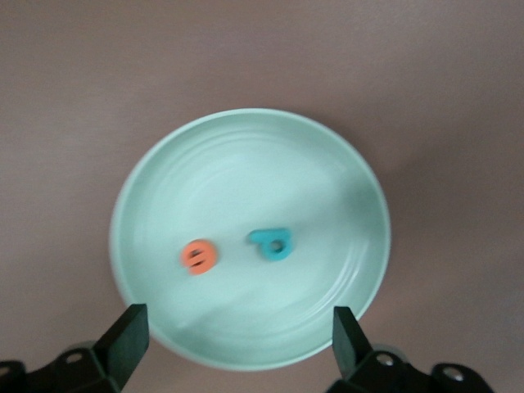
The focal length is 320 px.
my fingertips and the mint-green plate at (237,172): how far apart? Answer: 11 cm
